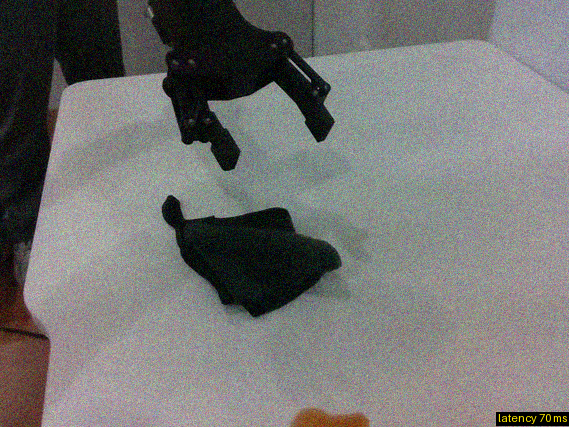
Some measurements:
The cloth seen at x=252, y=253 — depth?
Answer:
Approximately 387 millimetres
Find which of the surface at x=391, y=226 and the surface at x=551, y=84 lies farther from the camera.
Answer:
The surface at x=551, y=84
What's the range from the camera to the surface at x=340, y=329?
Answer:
Approximately 361 millimetres
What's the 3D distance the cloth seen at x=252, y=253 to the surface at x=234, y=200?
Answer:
Approximately 101 millimetres
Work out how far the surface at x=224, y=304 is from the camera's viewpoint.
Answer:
Approximately 378 millimetres
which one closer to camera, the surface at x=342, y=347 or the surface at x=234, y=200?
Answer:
The surface at x=342, y=347
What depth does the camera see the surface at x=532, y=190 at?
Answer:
Approximately 482 millimetres
